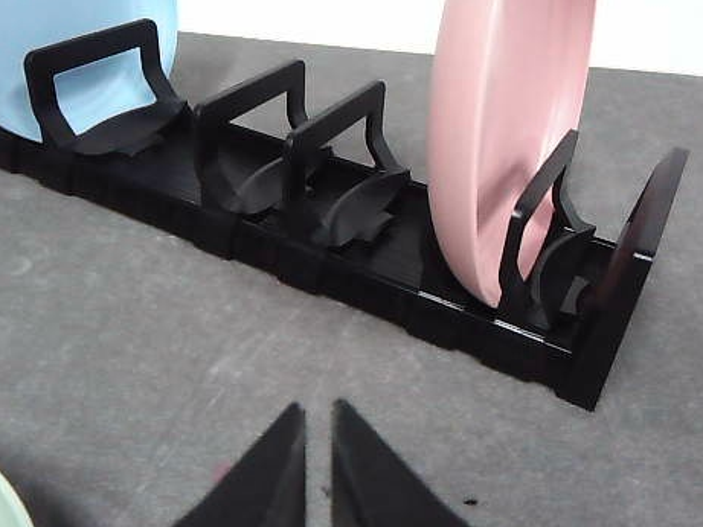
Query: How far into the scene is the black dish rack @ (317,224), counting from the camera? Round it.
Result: 35 cm
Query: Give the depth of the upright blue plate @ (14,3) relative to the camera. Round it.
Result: 41 cm
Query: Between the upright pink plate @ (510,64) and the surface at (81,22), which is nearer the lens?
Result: the upright pink plate @ (510,64)
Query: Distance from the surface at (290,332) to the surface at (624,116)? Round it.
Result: 41 cm
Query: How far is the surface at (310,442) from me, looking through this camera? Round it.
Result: 27 cm
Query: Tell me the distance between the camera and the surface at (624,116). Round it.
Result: 60 cm
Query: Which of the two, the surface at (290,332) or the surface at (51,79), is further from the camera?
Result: the surface at (51,79)
